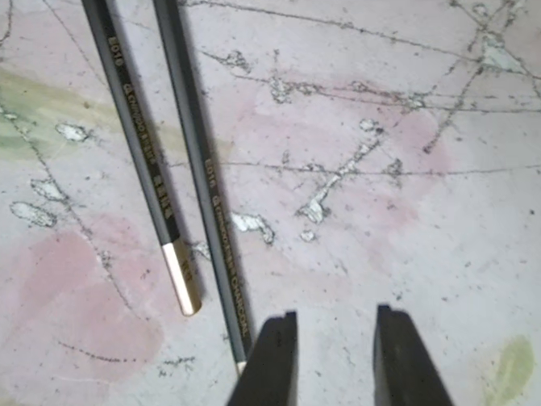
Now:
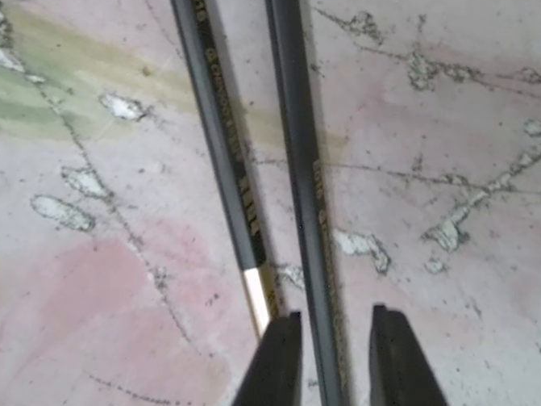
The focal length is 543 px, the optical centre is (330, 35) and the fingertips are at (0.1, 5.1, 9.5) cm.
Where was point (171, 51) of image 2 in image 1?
[103, 89]
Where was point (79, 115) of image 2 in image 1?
[41, 140]
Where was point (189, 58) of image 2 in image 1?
[113, 91]
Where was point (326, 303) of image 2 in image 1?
[225, 267]
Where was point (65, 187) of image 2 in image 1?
[34, 194]
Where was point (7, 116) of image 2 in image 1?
out of view
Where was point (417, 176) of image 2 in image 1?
[286, 167]
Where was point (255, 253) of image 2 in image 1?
[170, 232]
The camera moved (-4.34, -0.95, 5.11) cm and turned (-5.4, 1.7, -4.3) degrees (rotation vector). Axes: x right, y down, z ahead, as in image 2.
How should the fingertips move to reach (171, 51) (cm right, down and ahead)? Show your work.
Same point in image 1: (103, 89)
Lens distortion: small
Without the rotation = (103, 89) rotated by (5.4, -1.7, 4.3) degrees = (83, 20)
Disparity in x = 83 - 171 = -88 px
Pixels from centre = 83 - 330 = -247 px
Depth = (focal length · move right - pixels from centre · move ahead) / disparity = (543 · (-4.34) - (-247) · 5.11) / (-88) = (-2356.62 - (-1262.17)) / (-88) = -1094.45 / (-88) = 12.4 cm
Right of the camera = (x - centre x) · depth / focal length = (171 - 330) · 12.4 / 543 = -3.6 cm
Down from the camera = (y - centre y) · depth / focal length = (51 - 35) · 12.4 / 543 = 0.4 cm
Offset = (right, down, depth) - fingertips = (-3.6, 0.4, 12.4) - (0.1, 5.1, 9.5) = (-3.7, -4.7, 2.9) cm
If I closed now, would that point be between the fingertips? no
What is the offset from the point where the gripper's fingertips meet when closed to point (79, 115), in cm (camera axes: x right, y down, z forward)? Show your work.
Same point in image 1: (41, 140)
Lens distortion: small
Without the rotation = (41, 140) rotated by (5.4, -1.7, 4.3) degrees = (18, 67)
Disparity in x = 18 - 79 = -61 px
Pixels from centre = 18 - 330 = -312 px
Depth = (focal length · move right - pixels from centre · move ahead) / disparity = (543 · (-4.34) - (-312) · 5.11) / (-61) = (-2356.62 - (-1594.32)) / (-61) = -762.3 / (-61) = 12.5 cm
Right of the camera ≈ -5.8 cm
Down from the camera ≈ 1.7 cm
Offset = (right, down, depth) - fingertips = (-5.8, 1.7, 12.5) - (0.1, 5.1, 9.5) = (-5.9, -3.4, 3.0) cm
If I closed now, would that point be between the fingertips? no
